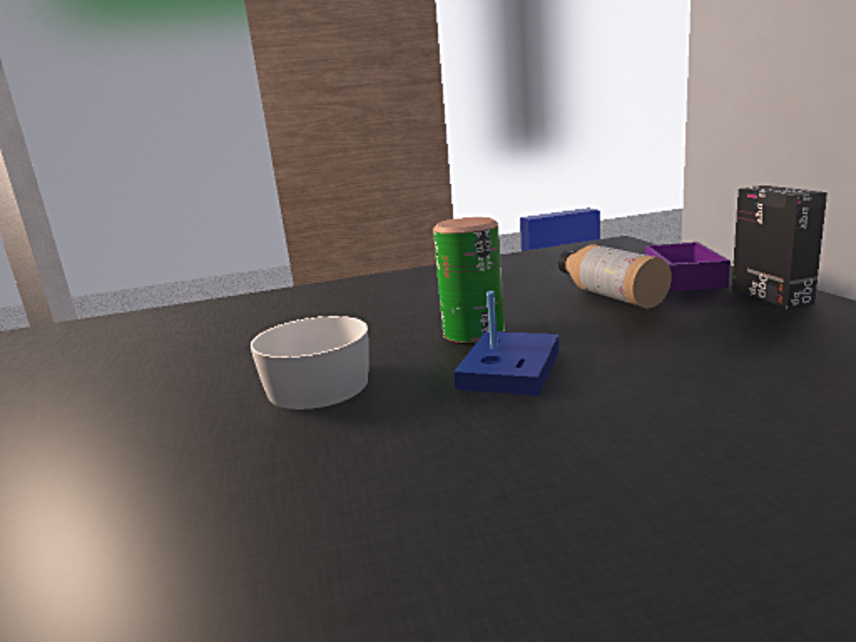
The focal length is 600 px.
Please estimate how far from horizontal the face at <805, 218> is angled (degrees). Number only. 90
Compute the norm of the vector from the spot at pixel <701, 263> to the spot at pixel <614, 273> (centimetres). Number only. 12
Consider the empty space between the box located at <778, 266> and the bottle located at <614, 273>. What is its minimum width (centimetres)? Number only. 9
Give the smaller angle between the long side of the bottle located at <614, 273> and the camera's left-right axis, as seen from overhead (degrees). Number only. 64
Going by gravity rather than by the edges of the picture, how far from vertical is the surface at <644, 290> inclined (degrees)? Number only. 0
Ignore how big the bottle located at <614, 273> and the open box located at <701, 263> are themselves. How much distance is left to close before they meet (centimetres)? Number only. 3
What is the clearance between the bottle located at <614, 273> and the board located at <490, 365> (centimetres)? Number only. 13
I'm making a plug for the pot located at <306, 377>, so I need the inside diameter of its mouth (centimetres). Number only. 10
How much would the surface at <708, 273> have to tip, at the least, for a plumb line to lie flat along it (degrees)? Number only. 0
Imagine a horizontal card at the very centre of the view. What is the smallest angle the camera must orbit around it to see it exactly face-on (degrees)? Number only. 71
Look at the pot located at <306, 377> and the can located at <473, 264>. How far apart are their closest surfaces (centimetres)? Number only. 10
